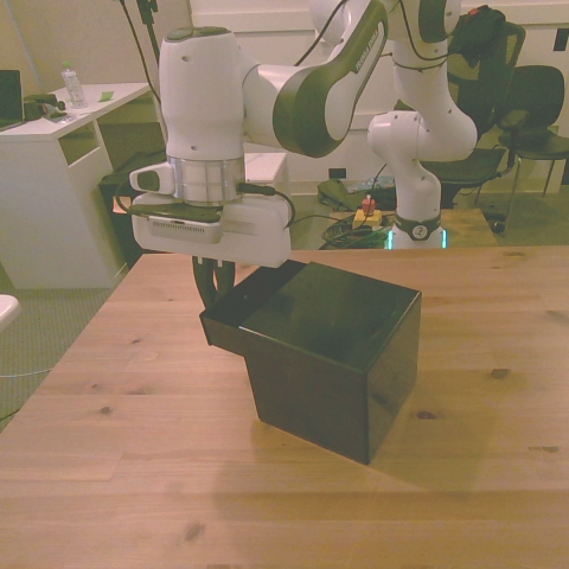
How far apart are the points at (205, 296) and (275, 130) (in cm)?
23.1
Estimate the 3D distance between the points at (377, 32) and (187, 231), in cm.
34.7
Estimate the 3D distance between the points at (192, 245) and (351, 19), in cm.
34.4
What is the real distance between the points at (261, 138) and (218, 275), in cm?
17.8
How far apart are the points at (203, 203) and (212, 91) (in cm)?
12.2
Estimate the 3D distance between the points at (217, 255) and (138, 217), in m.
0.108
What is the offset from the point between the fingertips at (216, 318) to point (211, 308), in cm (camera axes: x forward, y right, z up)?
-1.5, -0.2, 1.4
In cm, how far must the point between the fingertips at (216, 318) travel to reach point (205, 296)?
3.9
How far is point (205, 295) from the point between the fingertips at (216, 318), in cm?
4.0
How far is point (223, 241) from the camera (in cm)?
55.7
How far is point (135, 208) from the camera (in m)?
0.560
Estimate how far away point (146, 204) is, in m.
0.560
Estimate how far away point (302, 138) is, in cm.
51.2
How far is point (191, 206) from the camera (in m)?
0.534
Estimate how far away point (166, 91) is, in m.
0.477
